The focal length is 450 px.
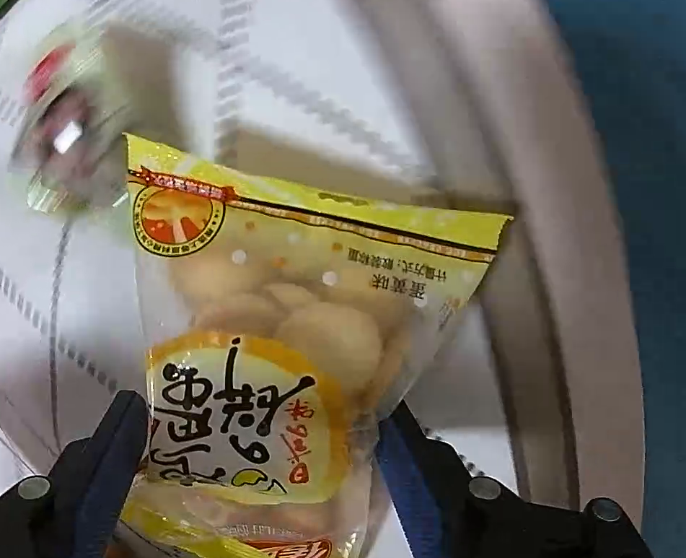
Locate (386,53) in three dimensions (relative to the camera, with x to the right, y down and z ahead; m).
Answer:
(0.012, -0.054, 0.098)

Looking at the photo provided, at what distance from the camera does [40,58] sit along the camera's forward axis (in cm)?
11.3

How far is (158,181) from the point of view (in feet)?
0.32

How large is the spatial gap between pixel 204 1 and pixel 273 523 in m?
0.15

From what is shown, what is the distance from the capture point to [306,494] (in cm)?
11.1

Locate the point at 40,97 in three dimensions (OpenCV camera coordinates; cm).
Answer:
(-9.6, -6.1, 11.2)

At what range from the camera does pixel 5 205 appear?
122mm

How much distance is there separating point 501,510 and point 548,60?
3.93 inches

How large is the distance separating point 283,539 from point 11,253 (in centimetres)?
13.2

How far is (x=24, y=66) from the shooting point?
115 millimetres

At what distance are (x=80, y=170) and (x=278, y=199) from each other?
64 millimetres

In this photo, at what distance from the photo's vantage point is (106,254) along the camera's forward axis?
0.12m

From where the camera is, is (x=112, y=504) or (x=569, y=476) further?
(x=569, y=476)

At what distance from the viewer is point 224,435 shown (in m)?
0.10

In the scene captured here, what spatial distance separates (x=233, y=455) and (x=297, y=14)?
113 millimetres

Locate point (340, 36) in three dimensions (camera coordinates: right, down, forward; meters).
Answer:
(0.002, -0.060, 0.099)

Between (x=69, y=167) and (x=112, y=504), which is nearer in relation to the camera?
(x=112, y=504)

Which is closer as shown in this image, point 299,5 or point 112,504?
point 112,504

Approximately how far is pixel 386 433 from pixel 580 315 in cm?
5.8

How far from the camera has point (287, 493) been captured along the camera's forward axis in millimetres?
109

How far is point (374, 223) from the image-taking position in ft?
0.34
